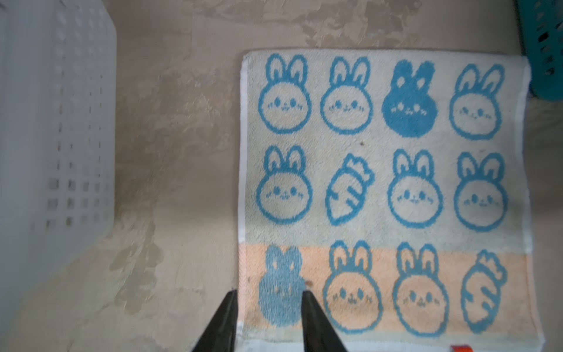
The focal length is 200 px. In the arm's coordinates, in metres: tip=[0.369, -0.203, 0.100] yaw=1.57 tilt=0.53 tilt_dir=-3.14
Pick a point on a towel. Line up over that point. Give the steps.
Towel: pixel (380, 188)
Where the gripper would land: (268, 235)
Offset right in the image ≈ 0.105 m
Offset up in the image ≈ 0.040 m
Image right, in the arm's axes = (cos(yaw), sin(yaw)) = (cos(1.57), sin(1.57)) = (0.001, 1.000)
Image up, in the arm's axes = (-sin(yaw), cos(yaw)) = (-1.000, 0.001)
Move = offset right × image right + offset up × image up = 0.105 × (0.001, 1.000) + 0.040 × (-1.000, 0.001) = (-0.040, 0.105) m
Target = tip + move = (0.369, -0.203) + (-0.040, 0.105) = (0.329, -0.098) m
Length of the move = √((-0.040)² + 0.105²) = 0.112 m
Lined up to begin with (within 0.02 m)? 0.112 ≥ 0.02, so no
